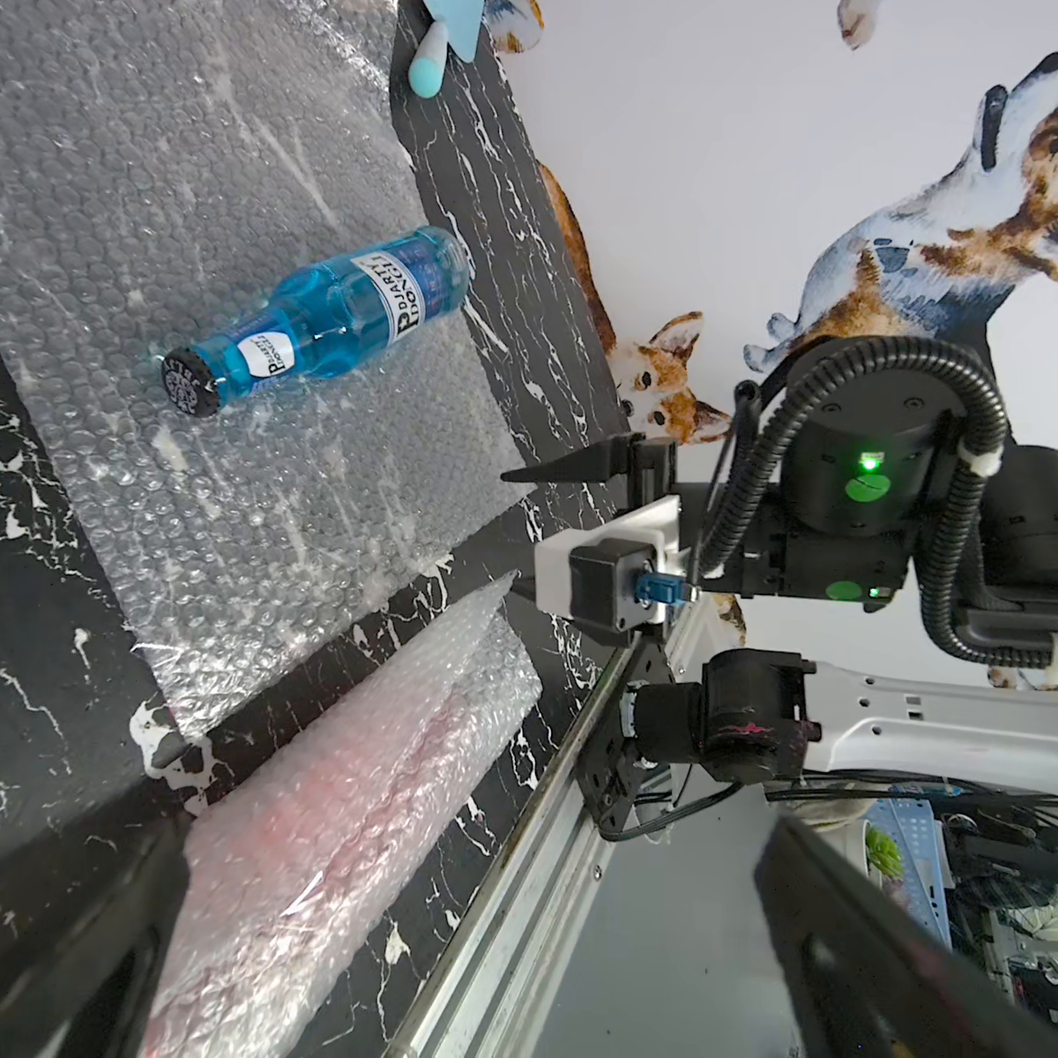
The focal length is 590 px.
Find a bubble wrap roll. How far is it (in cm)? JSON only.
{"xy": [306, 850], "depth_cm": 21.4}
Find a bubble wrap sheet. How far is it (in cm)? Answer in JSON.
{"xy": [153, 152], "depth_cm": 28.7}
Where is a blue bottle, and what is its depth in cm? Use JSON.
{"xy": [359, 299], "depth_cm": 28.5}
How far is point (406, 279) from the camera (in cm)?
30.7
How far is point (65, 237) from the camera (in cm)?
24.7
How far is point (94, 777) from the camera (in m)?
0.22
